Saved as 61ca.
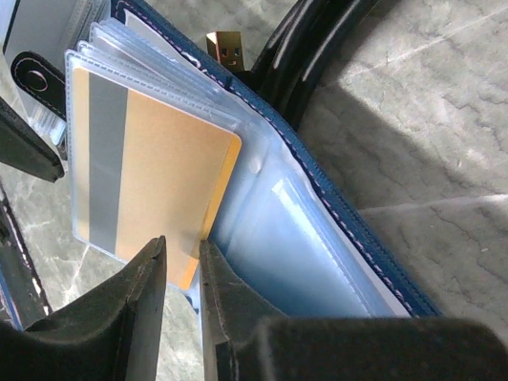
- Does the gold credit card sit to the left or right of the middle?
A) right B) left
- B
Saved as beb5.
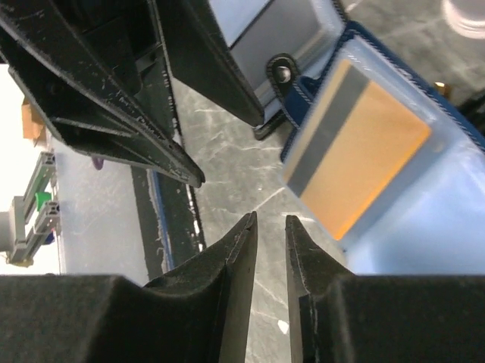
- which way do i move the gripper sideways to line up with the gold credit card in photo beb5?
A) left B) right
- B
